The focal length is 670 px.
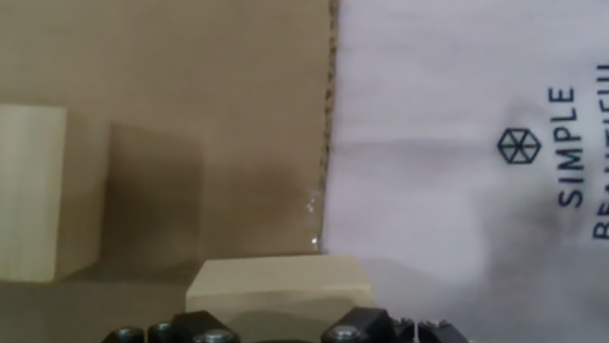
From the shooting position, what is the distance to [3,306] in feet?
0.97

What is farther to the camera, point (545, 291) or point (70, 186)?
point (545, 291)

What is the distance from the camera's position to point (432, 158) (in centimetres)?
30.3

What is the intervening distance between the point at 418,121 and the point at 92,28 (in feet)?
0.50

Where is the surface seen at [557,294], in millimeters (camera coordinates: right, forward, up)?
(111, 303, -54)

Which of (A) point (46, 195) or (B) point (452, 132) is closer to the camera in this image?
(A) point (46, 195)

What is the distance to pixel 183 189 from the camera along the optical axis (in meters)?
0.30

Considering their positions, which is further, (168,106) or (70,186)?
(168,106)

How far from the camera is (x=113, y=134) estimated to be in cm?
29.6

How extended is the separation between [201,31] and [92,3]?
5.0 cm

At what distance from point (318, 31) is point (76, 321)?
16.6cm

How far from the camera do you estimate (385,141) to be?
0.994ft

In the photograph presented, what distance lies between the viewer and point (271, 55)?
11.76 inches

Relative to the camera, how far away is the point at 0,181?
23.5cm

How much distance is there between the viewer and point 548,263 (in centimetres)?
30.2

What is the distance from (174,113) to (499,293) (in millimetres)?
164

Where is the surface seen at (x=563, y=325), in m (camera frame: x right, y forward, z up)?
(0.114, 0.303, -0.068)

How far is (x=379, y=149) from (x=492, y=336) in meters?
0.10

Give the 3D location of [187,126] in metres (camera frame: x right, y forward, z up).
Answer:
(-0.052, 0.297, 0.020)

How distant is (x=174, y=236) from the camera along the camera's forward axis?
297 mm

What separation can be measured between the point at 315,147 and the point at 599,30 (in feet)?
0.46
